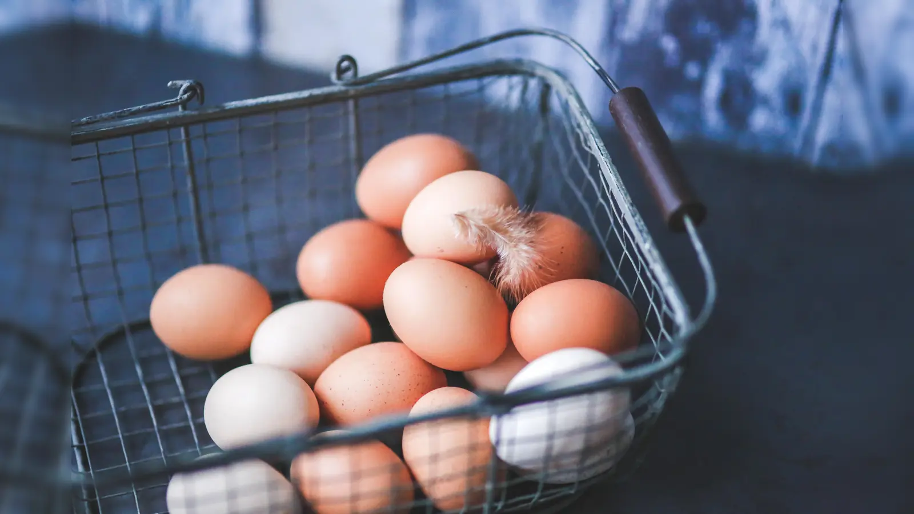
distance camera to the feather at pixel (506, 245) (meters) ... 0.588
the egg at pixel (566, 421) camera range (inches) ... 20.7
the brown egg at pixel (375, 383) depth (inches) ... 22.8
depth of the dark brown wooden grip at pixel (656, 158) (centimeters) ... 53.7
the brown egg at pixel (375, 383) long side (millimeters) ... 57
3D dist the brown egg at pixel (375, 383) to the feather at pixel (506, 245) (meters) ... 0.088
